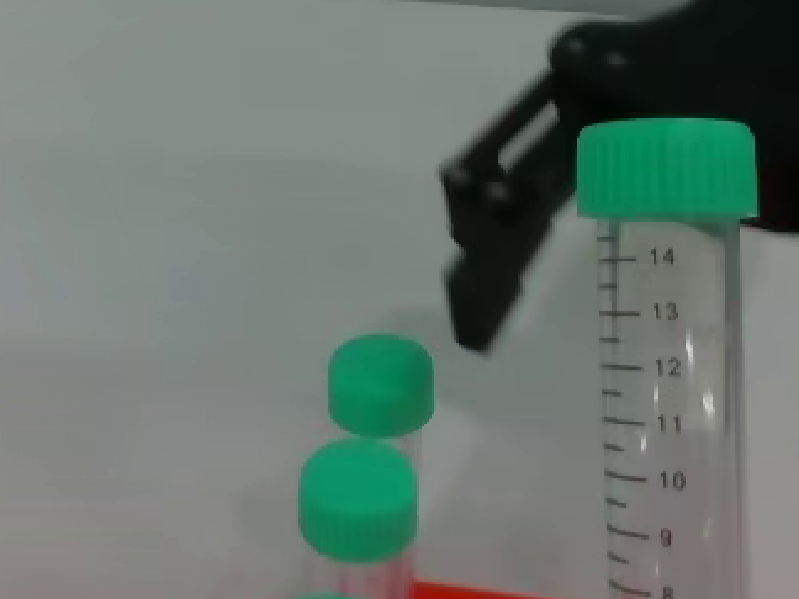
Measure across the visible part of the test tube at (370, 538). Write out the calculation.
Real size ≈ 1.9 cm
Endpoints: (304, 538), (413, 538)
Size in pixels = 413 - 304 = 109 px
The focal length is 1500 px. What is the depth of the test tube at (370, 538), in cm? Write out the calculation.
Distance from the camera = focal length * real size / size in pixels = 1500 * 1.9 / 109 = 26.1 cm
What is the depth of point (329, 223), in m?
0.572
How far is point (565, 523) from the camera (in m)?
0.425
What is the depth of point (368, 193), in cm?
59.4
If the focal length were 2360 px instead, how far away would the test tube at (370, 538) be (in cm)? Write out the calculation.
Distance from the camera = focal length * real size / size in pixels = 2360 * 1.9 / 109 = 41.1 cm
